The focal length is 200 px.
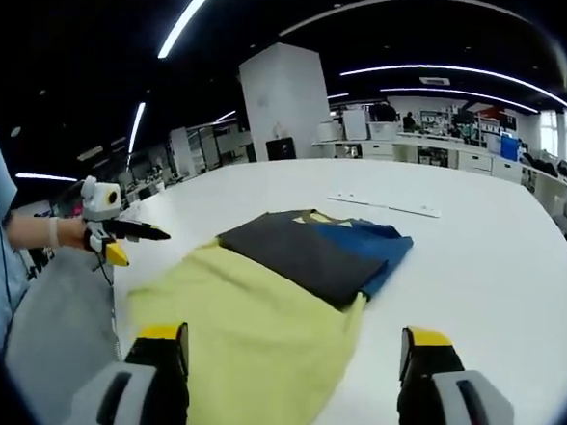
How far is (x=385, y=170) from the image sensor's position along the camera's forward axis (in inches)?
29.04

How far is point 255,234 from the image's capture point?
14.99 inches

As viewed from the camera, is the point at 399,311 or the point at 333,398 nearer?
the point at 333,398

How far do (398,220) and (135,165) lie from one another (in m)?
6.14

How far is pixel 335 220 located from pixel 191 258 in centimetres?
29.3

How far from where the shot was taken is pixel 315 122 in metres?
3.00

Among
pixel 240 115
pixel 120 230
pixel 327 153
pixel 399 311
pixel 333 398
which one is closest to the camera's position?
pixel 333 398

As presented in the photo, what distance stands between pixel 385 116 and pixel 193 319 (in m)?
3.79

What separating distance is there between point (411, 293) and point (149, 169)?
20.069 feet

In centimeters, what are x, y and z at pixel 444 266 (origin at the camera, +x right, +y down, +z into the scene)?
(23.0, 7.1, 21.8)

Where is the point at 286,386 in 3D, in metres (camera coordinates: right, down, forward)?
(0.001, 0.146, 0.125)

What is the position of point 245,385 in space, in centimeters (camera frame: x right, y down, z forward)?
(-3.7, 15.4, 13.1)

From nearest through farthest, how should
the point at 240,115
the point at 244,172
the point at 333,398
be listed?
the point at 333,398 < the point at 244,172 < the point at 240,115

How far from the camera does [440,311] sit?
15.6 cm

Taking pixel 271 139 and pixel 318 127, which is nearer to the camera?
pixel 318 127

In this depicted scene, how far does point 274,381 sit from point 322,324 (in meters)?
0.08

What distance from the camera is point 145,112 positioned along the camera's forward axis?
11.544ft

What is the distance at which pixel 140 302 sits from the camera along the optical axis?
0.27 meters

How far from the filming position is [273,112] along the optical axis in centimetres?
286.0

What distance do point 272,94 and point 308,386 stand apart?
10.812 ft

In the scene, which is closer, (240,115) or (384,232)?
(384,232)

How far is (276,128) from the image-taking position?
286.5 centimetres

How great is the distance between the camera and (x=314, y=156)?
3012 mm
